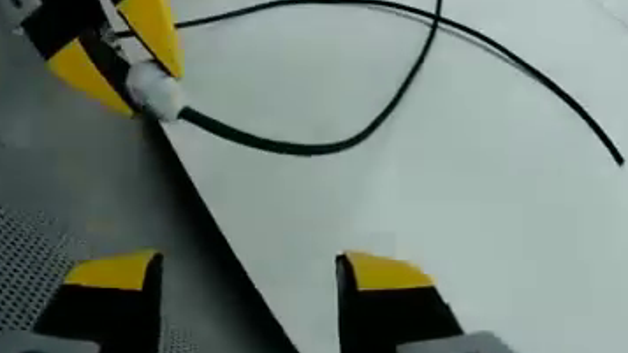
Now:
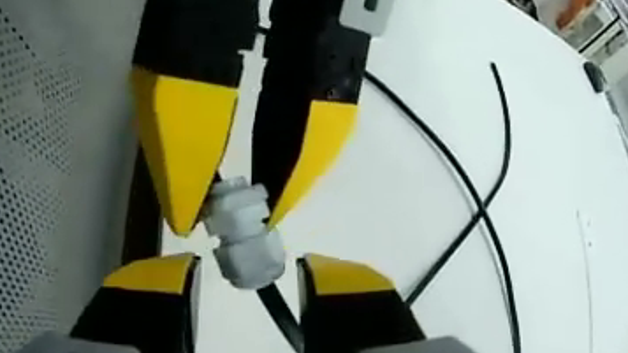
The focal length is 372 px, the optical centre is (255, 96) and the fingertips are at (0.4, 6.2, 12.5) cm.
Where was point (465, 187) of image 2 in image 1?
[408, 13]
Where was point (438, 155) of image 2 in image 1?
[369, 7]
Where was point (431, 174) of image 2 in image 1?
[369, 22]
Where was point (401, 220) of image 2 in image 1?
[365, 67]
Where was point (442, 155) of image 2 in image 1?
[372, 6]
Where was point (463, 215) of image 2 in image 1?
[420, 30]
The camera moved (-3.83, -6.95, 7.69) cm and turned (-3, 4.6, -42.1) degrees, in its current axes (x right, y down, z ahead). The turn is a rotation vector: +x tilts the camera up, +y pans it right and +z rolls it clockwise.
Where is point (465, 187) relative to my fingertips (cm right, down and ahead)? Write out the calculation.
Same point in image 1: (408, 13)
Lens distortion: too large to triangulate
Depth by eye ≈ 30.0 cm
Right of the camera ≈ 19.5 cm
Down from the camera ≈ 8.4 cm
Offset = (right, down, depth) - fingertips = (19.5, 8.4, 30.0) - (0.4, 6.2, 12.5) = (19.1, 2.2, 17.5) cm
Between the fingers? no
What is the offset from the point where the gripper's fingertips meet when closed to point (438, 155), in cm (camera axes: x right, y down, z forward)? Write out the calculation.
Same point in image 1: (369, 7)
Lens distortion: too large to triangulate
Depth by eye ≈ 30.7 cm
Right of the camera ≈ 16.7 cm
Down from the camera ≈ 5.4 cm
Offset = (right, down, depth) - fingertips = (16.7, 5.4, 30.7) - (0.4, 6.2, 12.5) = (16.3, -0.8, 18.2) cm
Between the fingers? no
